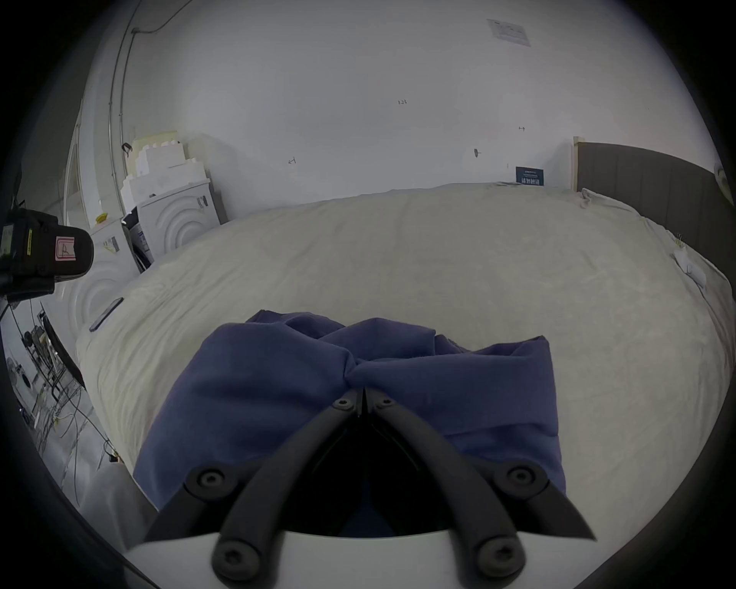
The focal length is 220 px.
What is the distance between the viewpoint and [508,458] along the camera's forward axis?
0.078m

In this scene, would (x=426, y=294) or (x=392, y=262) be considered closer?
(x=426, y=294)

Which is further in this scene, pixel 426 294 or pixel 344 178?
pixel 344 178

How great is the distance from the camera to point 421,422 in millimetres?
70

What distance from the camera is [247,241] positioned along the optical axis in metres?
0.510

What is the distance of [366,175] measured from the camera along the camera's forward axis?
3.329 ft

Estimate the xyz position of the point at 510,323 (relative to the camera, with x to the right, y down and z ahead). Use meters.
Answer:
(0.122, 0.024, 0.160)

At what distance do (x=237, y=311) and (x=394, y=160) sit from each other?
1034 millimetres

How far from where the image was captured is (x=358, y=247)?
333mm

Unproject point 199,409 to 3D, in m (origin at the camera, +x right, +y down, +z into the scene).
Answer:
(-0.105, 0.071, 0.096)

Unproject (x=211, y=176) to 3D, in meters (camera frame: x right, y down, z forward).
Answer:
(-1.104, -0.833, 1.126)

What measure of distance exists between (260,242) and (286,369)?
0.442 metres

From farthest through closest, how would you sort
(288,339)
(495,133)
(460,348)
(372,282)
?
(495,133) > (372,282) > (460,348) > (288,339)

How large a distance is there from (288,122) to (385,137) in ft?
1.814

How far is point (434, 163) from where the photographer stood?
3.018ft

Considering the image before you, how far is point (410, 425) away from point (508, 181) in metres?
1.245

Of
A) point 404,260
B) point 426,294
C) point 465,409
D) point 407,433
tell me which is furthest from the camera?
point 404,260

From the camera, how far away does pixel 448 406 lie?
3.85 inches

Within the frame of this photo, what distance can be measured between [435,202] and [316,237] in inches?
13.70

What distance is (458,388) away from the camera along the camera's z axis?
10.0cm

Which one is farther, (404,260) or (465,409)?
(404,260)

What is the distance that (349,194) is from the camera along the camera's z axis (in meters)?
1.089

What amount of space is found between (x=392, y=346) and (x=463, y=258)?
7.05 inches
